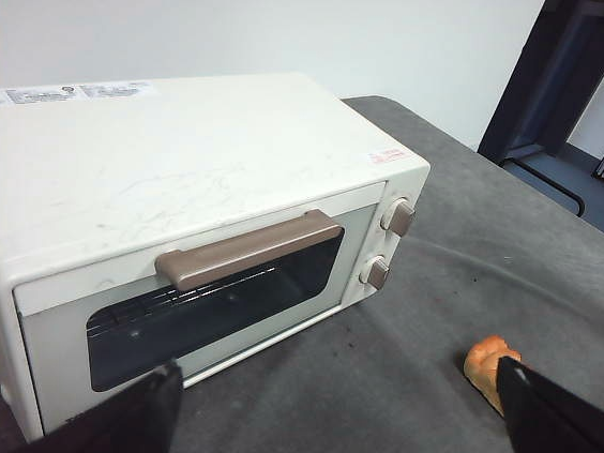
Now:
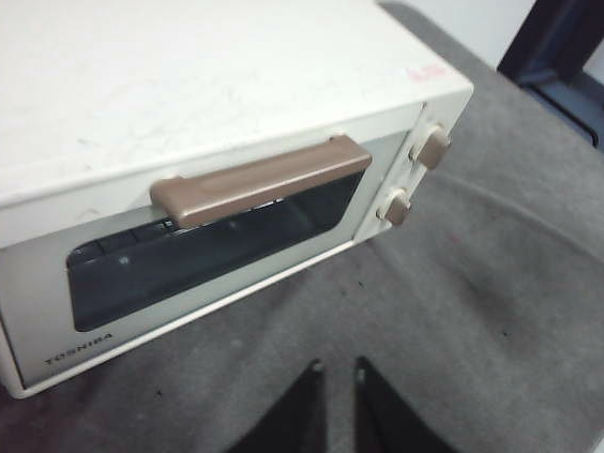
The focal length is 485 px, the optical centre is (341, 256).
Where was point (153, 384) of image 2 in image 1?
hidden
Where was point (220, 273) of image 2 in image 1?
[218, 337]
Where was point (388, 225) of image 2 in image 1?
[372, 289]
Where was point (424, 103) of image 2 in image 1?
[386, 181]
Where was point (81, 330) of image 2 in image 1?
[97, 390]
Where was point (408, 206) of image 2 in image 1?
[387, 270]
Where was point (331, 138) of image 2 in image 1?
[306, 213]
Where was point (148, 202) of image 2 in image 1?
[153, 272]
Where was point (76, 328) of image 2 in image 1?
[93, 388]
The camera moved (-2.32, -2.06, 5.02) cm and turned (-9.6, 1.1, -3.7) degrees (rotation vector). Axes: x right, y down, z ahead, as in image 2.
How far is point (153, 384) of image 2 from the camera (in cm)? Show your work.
Same point in image 1: hidden, so can't triangulate
Depth ≈ 36.7 cm
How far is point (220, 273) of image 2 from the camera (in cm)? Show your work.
Same point in image 1: (218, 337)
Lens distortion: small
Corrected for the turn = (218, 337) rotated by (9.6, -1.1, 3.7) degrees = (207, 247)
Parallax in y = 247 − 273 = -26 px
Pixels from centre = 247 − 256 = -9 px
Depth = (focal length × move down − pixels from centre × move ahead) ÷ parallax = (485 × (-2.06) − (-9) × 5.02) ÷ (-26) = (-999.1 − (-45.18)) ÷ (-26) = -953.92 ÷ (-26) = 36.7 cm
